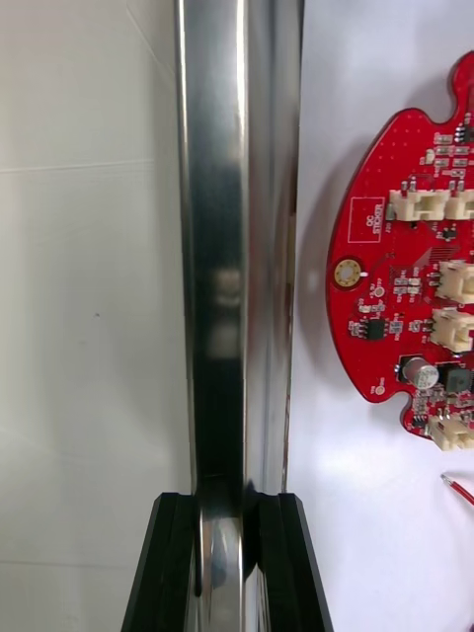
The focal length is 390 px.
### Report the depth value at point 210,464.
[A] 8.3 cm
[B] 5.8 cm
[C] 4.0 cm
[A] 8.3 cm

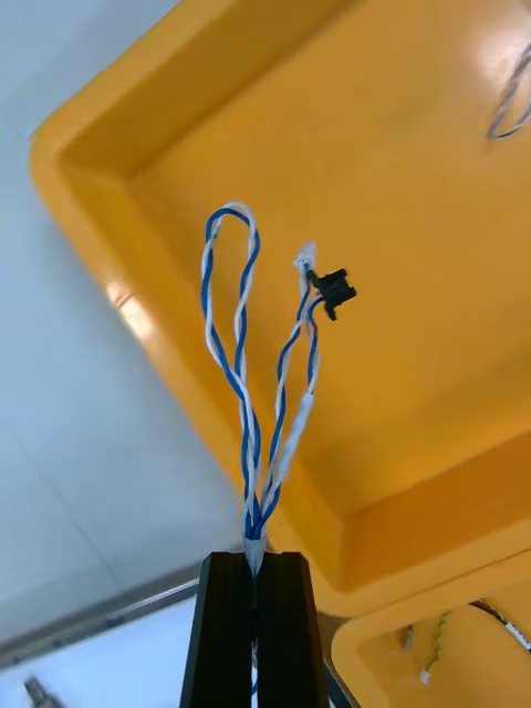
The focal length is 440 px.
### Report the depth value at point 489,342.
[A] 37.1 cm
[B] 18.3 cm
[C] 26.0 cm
[C] 26.0 cm

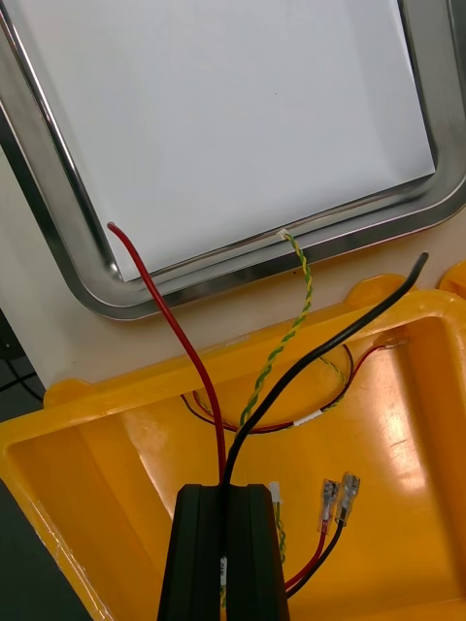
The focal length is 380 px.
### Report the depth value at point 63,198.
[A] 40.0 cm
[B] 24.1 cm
[B] 24.1 cm

